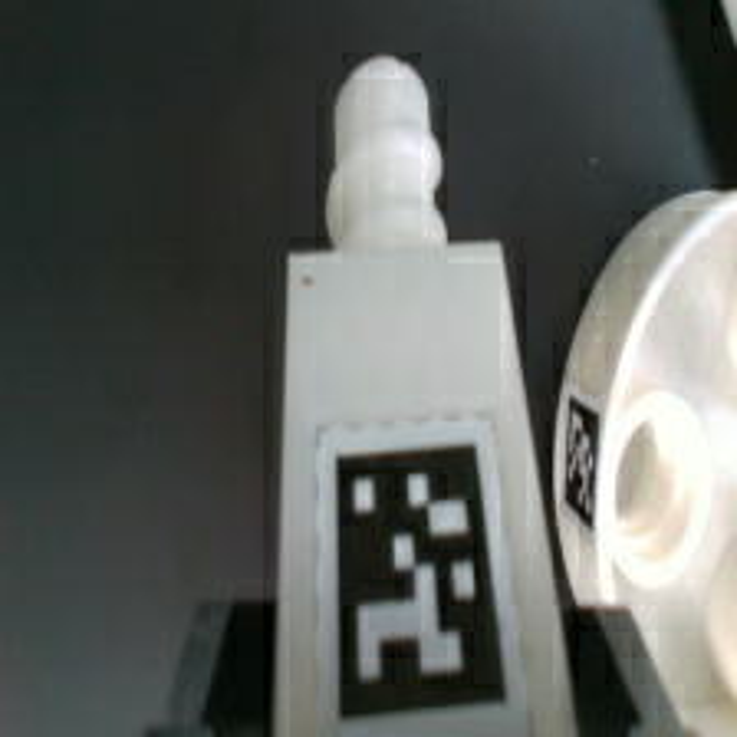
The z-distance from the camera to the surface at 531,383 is eighteen centimetres.
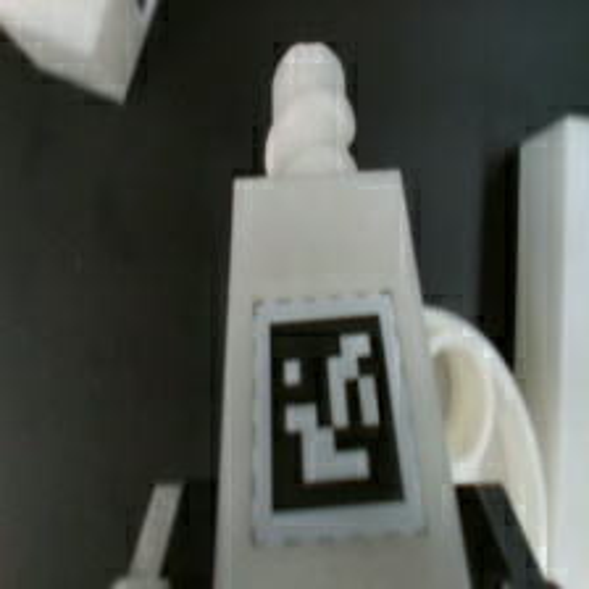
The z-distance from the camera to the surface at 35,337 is sixteen centimetres.
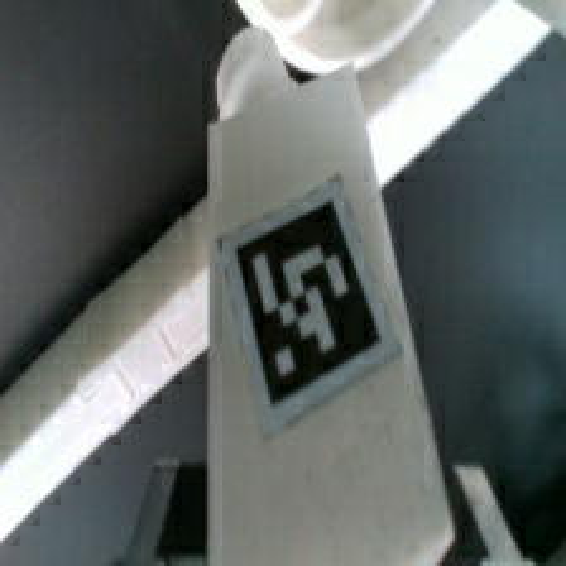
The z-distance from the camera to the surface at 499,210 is twenty-three centimetres.
